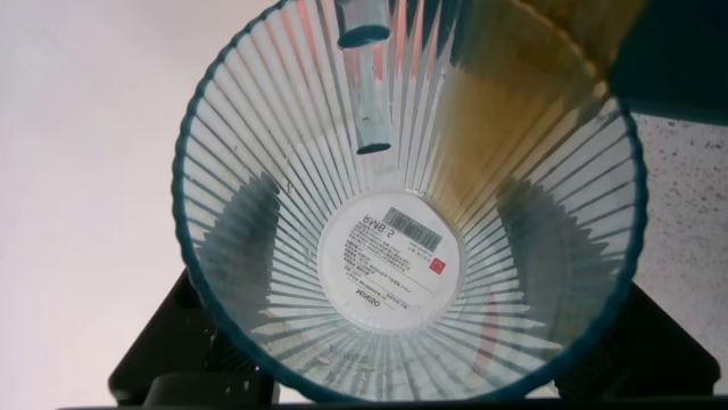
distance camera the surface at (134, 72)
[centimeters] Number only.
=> 33.2
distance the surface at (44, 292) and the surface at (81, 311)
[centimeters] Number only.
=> 4.3
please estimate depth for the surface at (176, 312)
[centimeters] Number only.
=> 7.4
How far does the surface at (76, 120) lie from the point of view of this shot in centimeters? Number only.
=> 34.0
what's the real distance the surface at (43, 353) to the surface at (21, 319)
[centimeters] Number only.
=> 4.1
